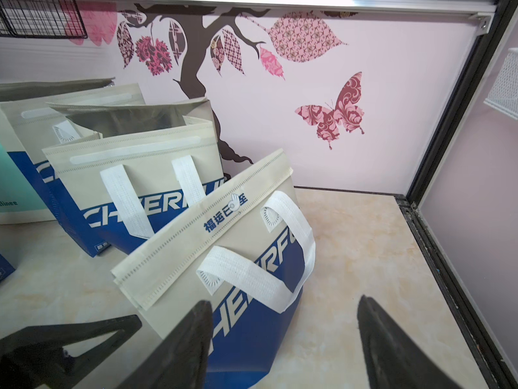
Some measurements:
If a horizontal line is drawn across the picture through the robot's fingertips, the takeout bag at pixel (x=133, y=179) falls above it.
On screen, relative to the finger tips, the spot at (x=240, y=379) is lower.
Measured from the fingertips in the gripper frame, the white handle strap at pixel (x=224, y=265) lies 2.2 inches left, 2.3 inches down and 3.3 inches forward.
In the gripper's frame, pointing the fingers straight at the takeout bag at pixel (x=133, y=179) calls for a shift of 8.4 inches left and 1.5 inches down.
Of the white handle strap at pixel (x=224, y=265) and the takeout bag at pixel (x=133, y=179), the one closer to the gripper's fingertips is the white handle strap.
